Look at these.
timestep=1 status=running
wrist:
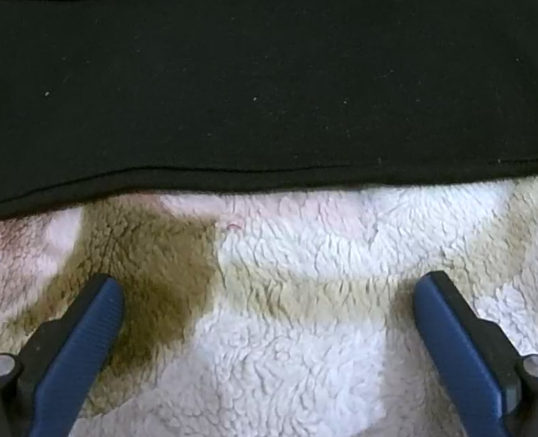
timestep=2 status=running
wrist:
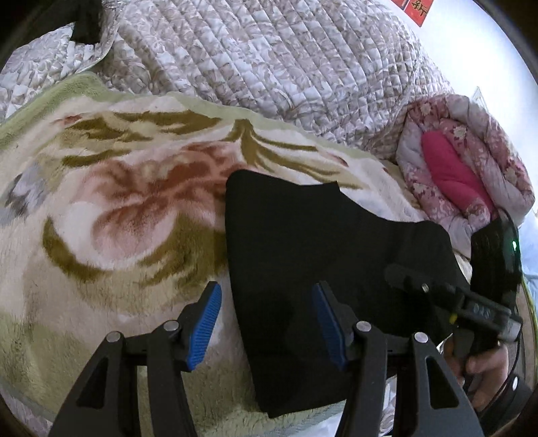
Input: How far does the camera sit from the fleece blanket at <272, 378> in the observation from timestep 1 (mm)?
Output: 103mm
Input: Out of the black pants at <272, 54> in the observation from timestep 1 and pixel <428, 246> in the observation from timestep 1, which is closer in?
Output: pixel <428, 246> in the observation from timestep 1
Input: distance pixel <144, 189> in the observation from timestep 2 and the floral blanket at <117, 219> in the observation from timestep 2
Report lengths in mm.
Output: 45mm
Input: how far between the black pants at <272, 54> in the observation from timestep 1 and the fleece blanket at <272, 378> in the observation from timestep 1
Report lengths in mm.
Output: 123mm
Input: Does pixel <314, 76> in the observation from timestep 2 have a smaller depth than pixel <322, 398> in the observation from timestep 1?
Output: no
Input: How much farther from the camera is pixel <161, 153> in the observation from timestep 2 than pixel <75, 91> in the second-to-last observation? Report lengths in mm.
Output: 61mm
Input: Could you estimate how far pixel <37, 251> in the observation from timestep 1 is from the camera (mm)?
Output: 130mm
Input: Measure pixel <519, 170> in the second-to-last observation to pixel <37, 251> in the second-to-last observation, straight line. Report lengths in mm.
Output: 169mm
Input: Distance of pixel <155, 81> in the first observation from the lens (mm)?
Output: 158mm
